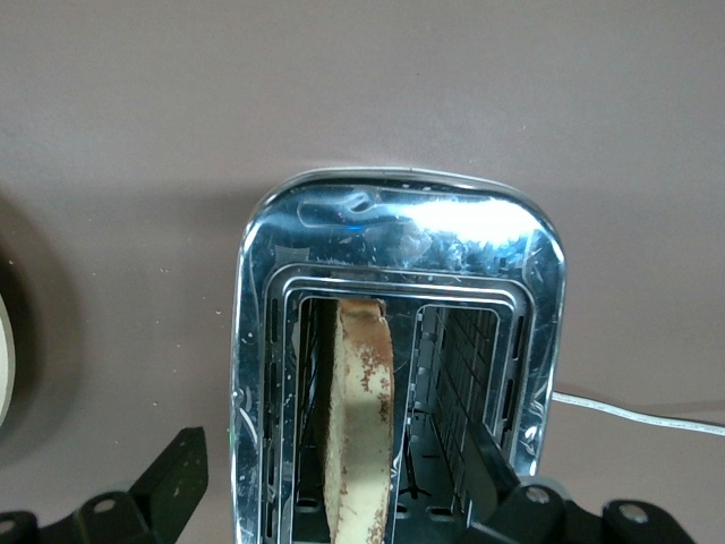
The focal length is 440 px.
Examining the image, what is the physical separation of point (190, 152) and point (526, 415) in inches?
12.17

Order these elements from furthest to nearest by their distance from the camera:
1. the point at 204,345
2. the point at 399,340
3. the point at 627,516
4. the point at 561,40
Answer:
the point at 204,345 → the point at 561,40 → the point at 399,340 → the point at 627,516

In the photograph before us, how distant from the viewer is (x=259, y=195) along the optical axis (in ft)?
1.182

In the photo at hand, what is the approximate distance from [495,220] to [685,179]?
0.276m

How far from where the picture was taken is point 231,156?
35.3 cm

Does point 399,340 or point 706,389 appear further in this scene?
point 706,389

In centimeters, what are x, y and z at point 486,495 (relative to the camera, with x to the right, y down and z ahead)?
(3.4, 6.2, 12.2)

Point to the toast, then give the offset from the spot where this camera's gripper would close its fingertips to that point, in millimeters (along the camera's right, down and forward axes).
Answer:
[363,397], offset (10, -14, -1)

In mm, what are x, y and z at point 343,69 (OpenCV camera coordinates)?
(-17, -158, 339)

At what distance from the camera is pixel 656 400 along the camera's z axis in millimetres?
399

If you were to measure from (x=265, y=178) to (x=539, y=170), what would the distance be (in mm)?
223

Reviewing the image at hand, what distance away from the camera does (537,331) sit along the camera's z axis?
19.8 cm

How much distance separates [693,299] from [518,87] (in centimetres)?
24.0

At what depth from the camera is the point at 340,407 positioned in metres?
0.173

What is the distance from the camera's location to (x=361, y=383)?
0.164m

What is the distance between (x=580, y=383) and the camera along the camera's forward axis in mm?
396

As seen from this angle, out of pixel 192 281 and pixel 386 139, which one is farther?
pixel 192 281

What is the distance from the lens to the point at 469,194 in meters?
0.183
